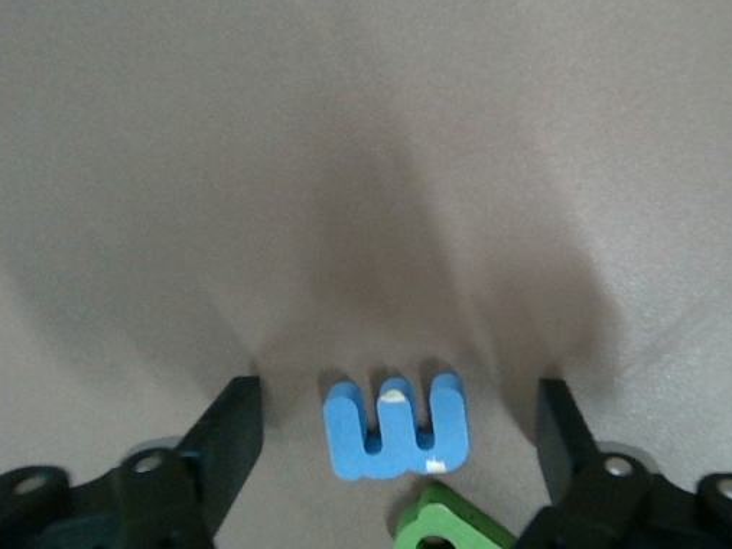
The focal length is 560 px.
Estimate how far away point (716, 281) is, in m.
0.14
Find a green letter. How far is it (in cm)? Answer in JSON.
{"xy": [449, 528], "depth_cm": 14.6}
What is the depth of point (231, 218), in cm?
14.4
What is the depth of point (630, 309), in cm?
14.2
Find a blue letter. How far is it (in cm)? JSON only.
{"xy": [394, 429], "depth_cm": 14.3}
